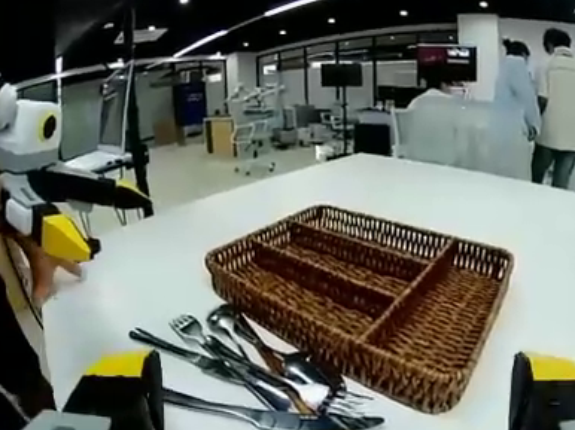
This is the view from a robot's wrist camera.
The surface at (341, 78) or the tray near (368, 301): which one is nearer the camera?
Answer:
tray near (368, 301)
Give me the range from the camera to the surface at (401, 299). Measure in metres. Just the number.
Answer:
0.31
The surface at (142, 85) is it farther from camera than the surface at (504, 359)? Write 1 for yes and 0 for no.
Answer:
1
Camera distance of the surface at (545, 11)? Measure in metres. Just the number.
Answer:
2.62
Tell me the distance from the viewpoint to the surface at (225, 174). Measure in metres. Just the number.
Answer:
3.94
